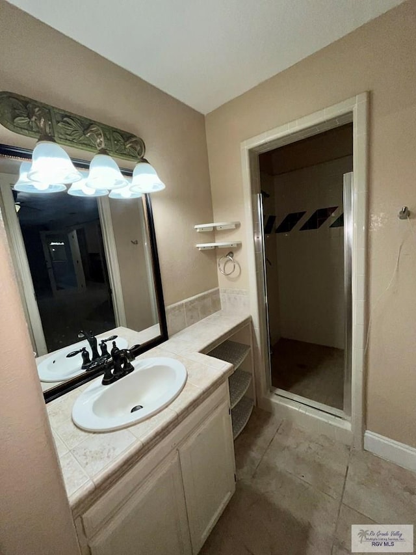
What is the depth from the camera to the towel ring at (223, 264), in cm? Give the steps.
Edge pixels: (228, 252), (228, 276)
Physical span parallel to the image plane ≈ 20.7 cm
Apparent span = 276 − 252 = 24 px
Focal length ≈ 220 px
Distance = focal length × physical span ÷ apparent span = 220 × 20.7 ÷ 24 = 189.8 cm
